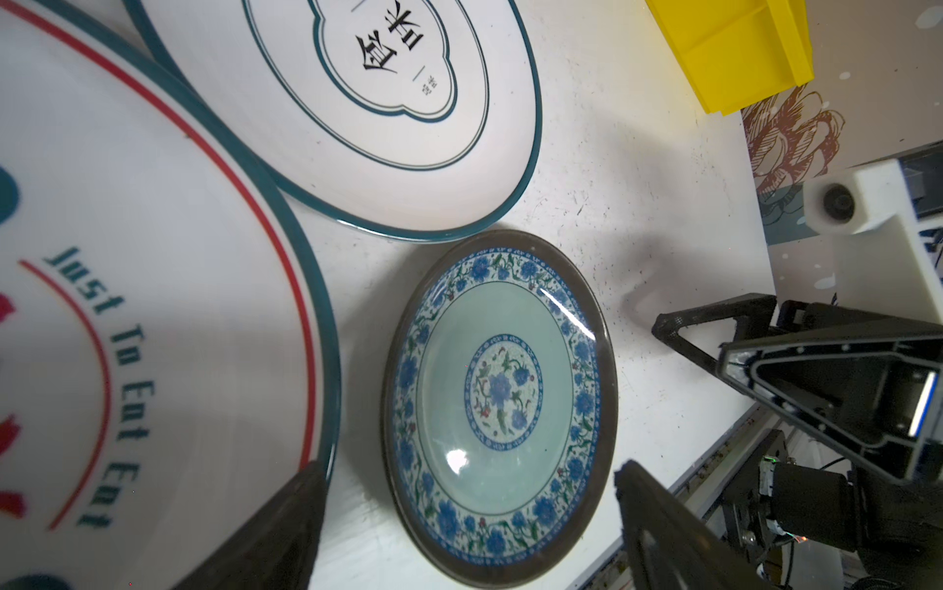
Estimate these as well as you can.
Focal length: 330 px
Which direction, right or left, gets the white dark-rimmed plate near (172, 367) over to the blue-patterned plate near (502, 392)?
right
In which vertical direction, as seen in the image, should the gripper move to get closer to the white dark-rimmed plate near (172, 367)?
up
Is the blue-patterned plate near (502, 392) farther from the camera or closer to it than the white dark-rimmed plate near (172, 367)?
farther
